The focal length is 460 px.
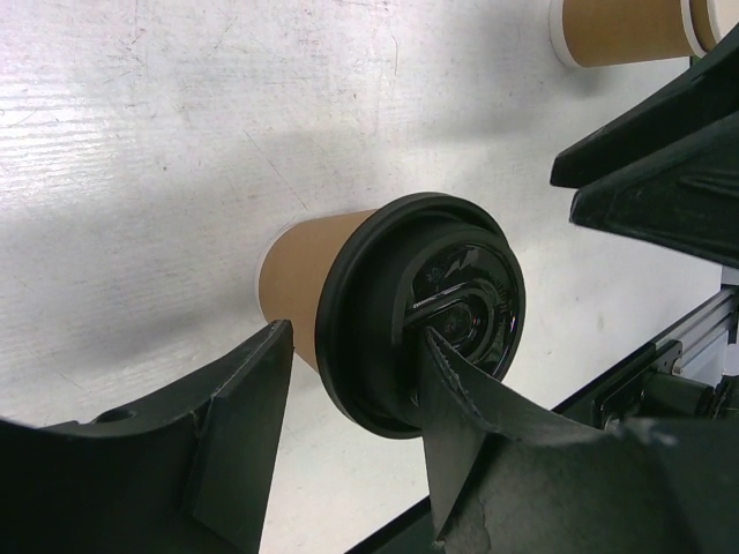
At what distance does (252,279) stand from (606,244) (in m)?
0.347

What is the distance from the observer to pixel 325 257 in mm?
162

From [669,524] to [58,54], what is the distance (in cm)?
21.4

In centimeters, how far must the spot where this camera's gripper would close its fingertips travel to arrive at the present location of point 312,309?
1.6

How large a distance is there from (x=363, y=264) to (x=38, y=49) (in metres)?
0.141

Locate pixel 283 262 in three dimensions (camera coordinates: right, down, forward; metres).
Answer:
(-0.036, -0.009, 0.199)

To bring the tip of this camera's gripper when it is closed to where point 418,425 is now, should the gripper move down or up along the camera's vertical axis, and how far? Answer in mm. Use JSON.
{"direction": "down", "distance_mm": 31}

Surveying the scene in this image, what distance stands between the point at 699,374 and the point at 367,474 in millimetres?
583

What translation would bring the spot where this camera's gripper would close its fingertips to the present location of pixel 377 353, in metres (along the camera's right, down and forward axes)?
(0.008, 0.005, -0.012)

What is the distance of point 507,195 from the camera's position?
32.7 cm

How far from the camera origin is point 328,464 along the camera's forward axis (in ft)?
0.876

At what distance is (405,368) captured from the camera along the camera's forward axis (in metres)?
0.141

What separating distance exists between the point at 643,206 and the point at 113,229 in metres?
0.203

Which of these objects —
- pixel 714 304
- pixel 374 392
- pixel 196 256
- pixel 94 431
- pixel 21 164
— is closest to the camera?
pixel 94 431

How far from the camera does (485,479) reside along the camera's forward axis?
6.0 centimetres

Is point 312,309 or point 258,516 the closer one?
point 258,516

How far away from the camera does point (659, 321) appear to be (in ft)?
1.718

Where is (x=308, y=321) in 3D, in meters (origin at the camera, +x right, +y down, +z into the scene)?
(-0.020, 0.013, 0.157)

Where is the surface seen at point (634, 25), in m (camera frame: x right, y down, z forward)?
(0.168, -0.161, 0.282)

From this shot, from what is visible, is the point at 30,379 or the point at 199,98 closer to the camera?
the point at 30,379

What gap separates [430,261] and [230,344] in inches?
4.76

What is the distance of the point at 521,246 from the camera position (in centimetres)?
34.6

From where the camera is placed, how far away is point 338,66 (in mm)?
232

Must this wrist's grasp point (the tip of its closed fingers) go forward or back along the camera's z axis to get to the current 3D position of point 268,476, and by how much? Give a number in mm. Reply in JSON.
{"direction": "back", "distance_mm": 27}

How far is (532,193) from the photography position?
1.129 feet

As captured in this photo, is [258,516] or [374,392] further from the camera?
[374,392]

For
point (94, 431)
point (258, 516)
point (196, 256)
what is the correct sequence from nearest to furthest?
point (94, 431), point (258, 516), point (196, 256)
